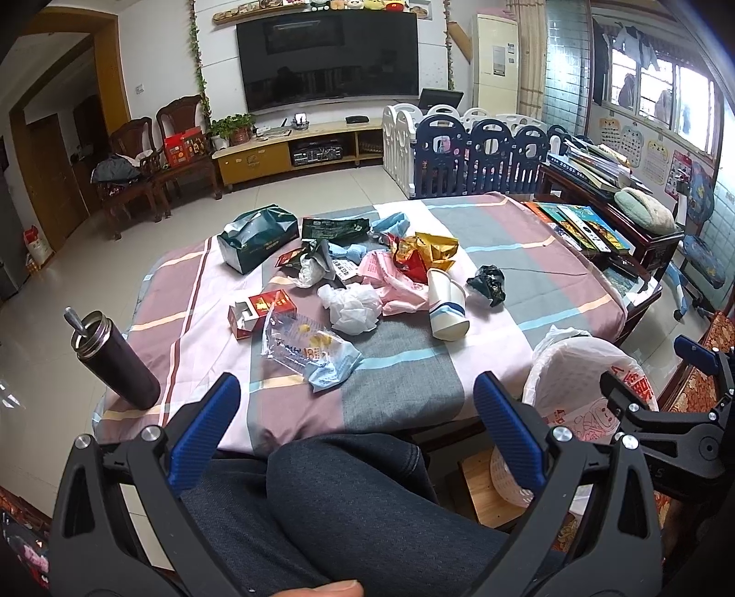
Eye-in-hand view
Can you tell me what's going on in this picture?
Someone in dark trousers is sitting at a cloth-covered table littered with wrappers, bags and a paper cup, with gripper arms in front, a lined bin to the right, and a living room with a big TV behind.

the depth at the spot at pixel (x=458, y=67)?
2.1 metres.

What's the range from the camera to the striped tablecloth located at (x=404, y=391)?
0.3 metres.

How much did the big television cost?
I can't tell what the television cost from a photo.

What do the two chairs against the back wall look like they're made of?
They appear to be made of dark wood.

